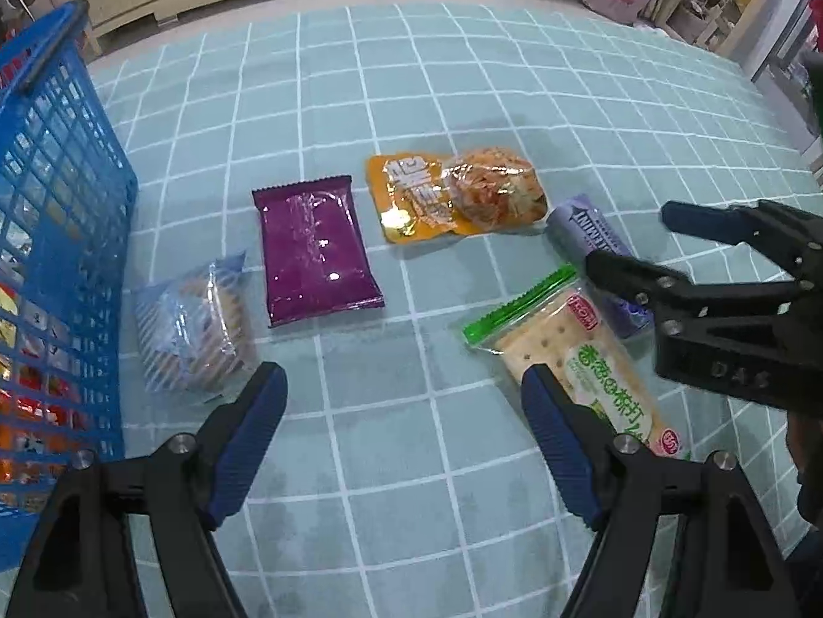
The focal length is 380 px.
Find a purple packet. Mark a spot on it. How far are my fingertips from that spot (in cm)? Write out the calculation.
Where the fingertips would meet: at (401, 363), depth ≈ 13.1 cm
Purple packet: at (315, 249), depth ≈ 17.4 cm
Ahead = object depth − fingertip depth = 17.4 − 13.1 = 4.3 cm
Right of the fingertips ≈ -4.0 cm
Down from the fingertips ≈ -4.2 cm
Total distance = √(ahead² + right² + down²) = √(4.3² + (-4.0)² + (-4.2)²) = 7.2 cm
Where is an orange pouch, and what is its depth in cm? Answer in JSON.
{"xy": [457, 194], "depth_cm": 19.2}
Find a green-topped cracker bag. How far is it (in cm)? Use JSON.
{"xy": [573, 363], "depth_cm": 15.2}
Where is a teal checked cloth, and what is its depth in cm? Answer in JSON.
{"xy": [518, 68], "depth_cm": 26.1}
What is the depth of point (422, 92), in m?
0.238
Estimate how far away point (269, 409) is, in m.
0.094
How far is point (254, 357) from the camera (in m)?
0.157
